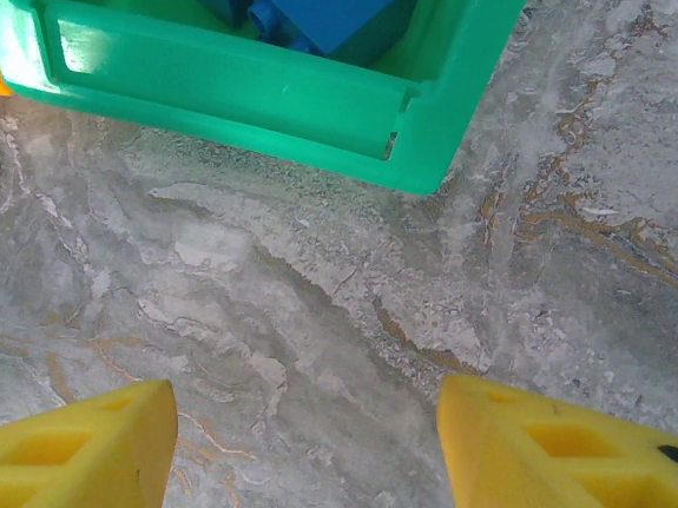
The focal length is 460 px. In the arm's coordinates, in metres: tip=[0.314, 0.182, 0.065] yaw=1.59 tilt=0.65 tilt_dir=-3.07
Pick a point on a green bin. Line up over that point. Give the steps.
Green bin: at (230, 90)
Where the gripper would land: (313, 374)
Error right in the picture ≈ -0.018 m
Error up in the picture ≈ 0.072 m
Picture right, in the arm's axes = (cos(yaw), sin(yaw)) = (cos(1.59), sin(1.59)) = (-0.019, 1.000)
Picture up, in the arm's axes = (-sin(yaw), cos(yaw)) = (-1.000, -0.019)
Move = error right × picture right + error up × picture up = -0.018 × (-0.019, 1.000) + 0.072 × (-1.000, -0.019) = (-0.072, -0.019) m
Goal = tip + move = (0.314, 0.182) + (-0.072, -0.019) = (0.242, 0.163) m
Distance to move = √((-0.072)² + (-0.019)²) = 0.074 m
Lined up before moving (within 0.02 m)? 0.074 ≥ 0.02, so no
